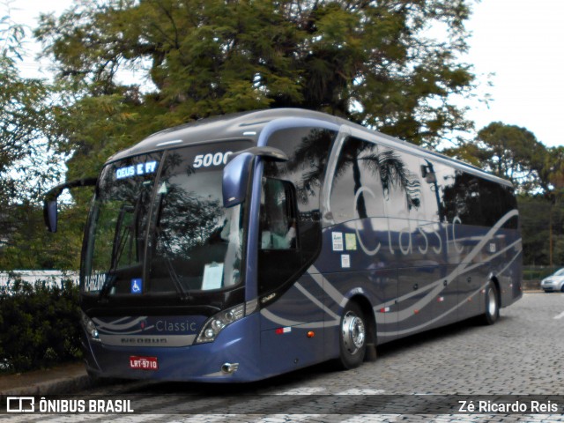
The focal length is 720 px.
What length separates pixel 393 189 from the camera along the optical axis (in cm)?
1195

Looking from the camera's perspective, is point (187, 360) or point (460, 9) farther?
point (460, 9)

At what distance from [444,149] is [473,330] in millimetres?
7947

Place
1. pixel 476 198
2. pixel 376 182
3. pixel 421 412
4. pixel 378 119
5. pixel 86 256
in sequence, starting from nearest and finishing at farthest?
pixel 421 412 < pixel 86 256 < pixel 376 182 < pixel 476 198 < pixel 378 119

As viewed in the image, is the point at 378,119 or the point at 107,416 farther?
the point at 378,119

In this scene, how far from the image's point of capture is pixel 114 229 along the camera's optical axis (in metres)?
8.96

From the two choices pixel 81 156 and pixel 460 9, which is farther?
pixel 460 9

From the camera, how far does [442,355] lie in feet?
38.1

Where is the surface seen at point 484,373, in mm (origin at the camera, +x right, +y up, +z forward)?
(2661, -2128, 9500)

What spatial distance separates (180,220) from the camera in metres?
8.43

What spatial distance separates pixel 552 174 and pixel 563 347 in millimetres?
65993

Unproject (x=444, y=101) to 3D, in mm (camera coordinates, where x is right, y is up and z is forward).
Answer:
(4673, 3153, 20750)

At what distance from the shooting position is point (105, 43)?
66.5 feet

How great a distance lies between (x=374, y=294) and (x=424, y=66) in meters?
11.0

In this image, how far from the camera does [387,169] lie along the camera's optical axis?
11.8 meters

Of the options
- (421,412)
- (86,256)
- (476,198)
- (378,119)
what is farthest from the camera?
(378,119)

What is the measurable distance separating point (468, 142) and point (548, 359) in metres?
12.6

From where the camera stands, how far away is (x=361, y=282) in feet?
34.5

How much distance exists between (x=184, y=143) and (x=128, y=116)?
3395 mm

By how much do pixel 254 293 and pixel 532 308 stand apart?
1637cm

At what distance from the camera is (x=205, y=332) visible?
26.2ft

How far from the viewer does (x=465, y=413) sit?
6.92 metres

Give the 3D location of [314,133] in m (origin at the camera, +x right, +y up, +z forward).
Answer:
(0.43, 1.05, 9.74)
